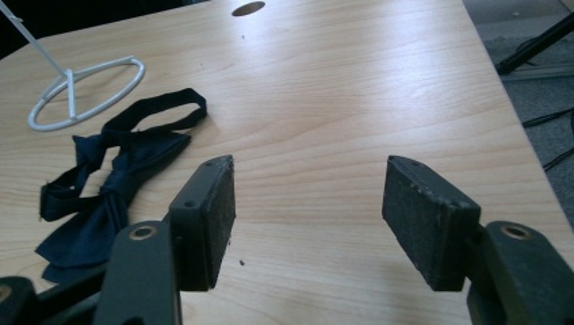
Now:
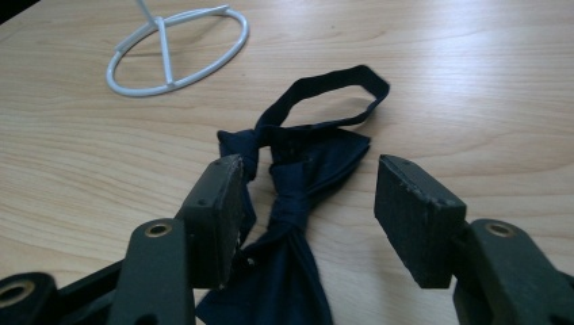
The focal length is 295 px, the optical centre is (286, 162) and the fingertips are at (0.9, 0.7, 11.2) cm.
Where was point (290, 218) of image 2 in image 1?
[110, 185]
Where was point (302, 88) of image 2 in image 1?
[142, 107]
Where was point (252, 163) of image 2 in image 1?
[99, 158]
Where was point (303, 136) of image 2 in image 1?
[134, 136]
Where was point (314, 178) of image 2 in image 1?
[137, 162]
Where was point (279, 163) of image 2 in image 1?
[120, 157]
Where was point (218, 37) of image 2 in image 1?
[122, 80]
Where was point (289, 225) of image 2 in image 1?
[107, 190]
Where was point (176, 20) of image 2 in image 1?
[87, 71]
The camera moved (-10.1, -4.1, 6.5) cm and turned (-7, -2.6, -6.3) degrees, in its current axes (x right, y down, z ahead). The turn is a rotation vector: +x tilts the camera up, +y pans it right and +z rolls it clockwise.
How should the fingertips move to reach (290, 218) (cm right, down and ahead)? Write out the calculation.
Same point in image 1: (110, 185)
Lens distortion: small
Without the rotation = (110, 185) rotated by (7, 2.6, 6.3) degrees = (128, 131)
Parallax in x = 128 - 290 = -162 px
Pixels from centre = 128 - 286 = -158 px
Depth = (focal length · move right - pixels from centre · move ahead) / parallax = (295 · (-10.1) - (-158) · 6.5) / (-162) = (-2979.5 - (-1027)) / (-162) = -1952.5 / (-162) = 12.1 cm
Right of the camera = (x - centre x) · depth / focal length = (290 - 286) · 12.1 / 295 = 0.2 cm
Down from the camera = (y - centre y) · depth / focal length = (218 - 162) · 12.1 / 295 = 2.3 cm
Offset = (right, down, depth) - fingertips = (0.2, 2.3, 12.1) - (0.9, 0.7, 11.2) = (-0.7, 1.6, 0.9) cm
Between the fingers? maybe
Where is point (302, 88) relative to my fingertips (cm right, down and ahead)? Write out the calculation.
Same point in image 1: (142, 107)
Lens distortion: small
Without the rotation = (142, 107) rotated by (7, 2.6, 6.3) degrees = (163, 55)
Parallax in x = 163 - 302 = -139 px
Pixels from centre = 163 - 286 = -123 px
Depth = (focal length · move right - pixels from centre · move ahead) / parallax = (295 · (-10.1) - (-123) · 6.5) / (-139) = (-2979.5 - (-799.5)) / (-139) = -2180 / (-139) = 15.7 cm
Right of the camera = (x - centre x) · depth / focal length = (302 - 286) · 15.7 / 295 = 0.9 cm
Down from the camera = (y - centre y) · depth / focal length = (88 - 162) · 15.7 / 295 = -3.9 cm
Offset = (right, down, depth) - fingertips = (0.9, -3.9, 15.7) - (0.9, 0.7, 11.2) = (0.0, -4.6, 4.5) cm
Between the fingers? no
